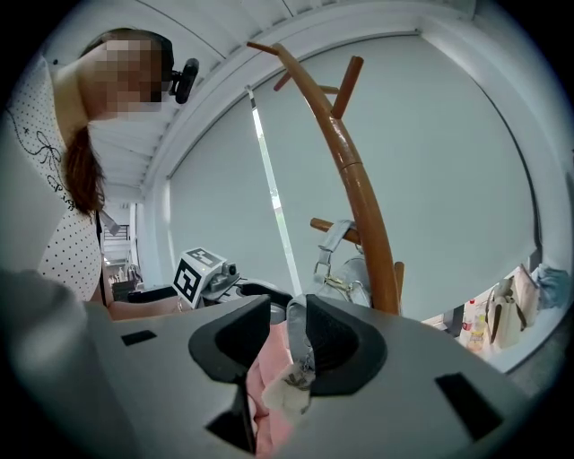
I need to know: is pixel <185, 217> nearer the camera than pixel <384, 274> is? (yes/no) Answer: No
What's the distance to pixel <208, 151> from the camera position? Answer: 111.2 cm
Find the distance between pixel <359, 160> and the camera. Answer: 14.0 cm
